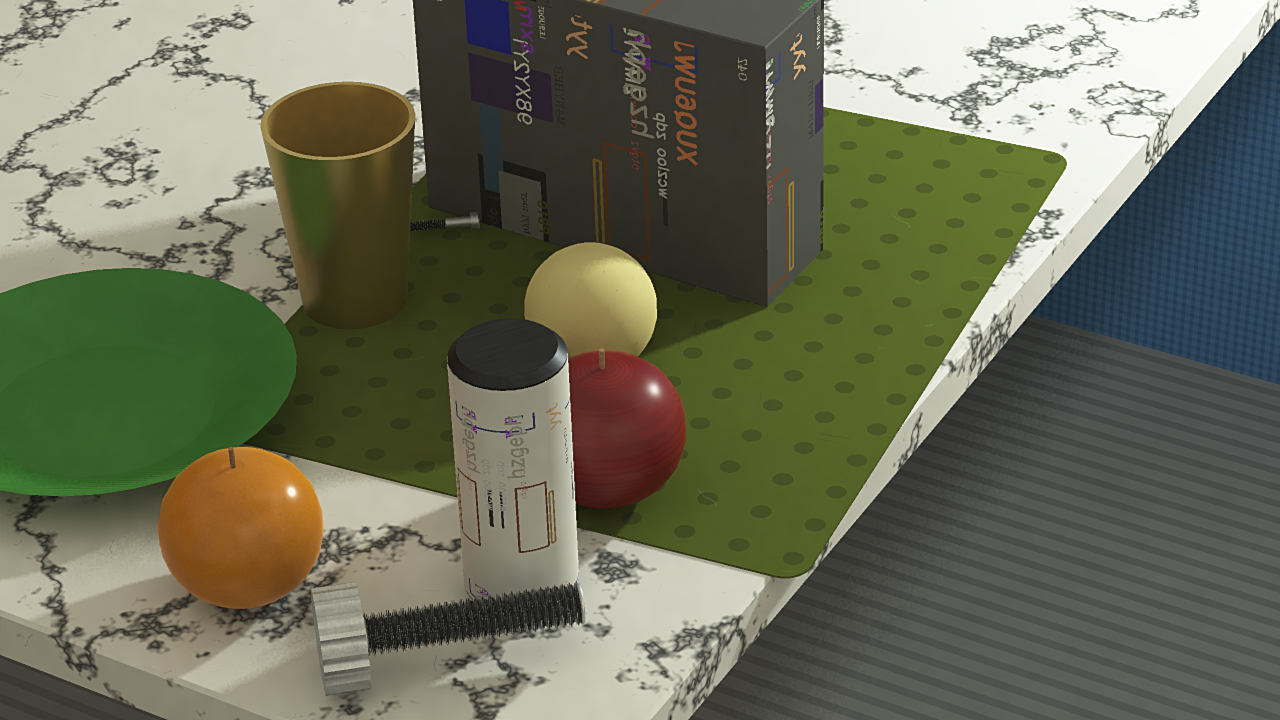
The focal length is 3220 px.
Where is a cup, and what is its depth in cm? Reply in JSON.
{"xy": [345, 197], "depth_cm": 161.0}
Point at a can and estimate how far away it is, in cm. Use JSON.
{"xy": [513, 457], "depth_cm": 141.4}
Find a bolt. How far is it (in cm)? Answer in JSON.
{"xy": [449, 223], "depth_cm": 173.7}
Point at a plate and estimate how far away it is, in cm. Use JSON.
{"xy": [131, 377], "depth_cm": 162.9}
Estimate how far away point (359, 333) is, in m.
1.663
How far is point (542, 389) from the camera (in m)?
1.400
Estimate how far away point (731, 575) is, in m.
1.491
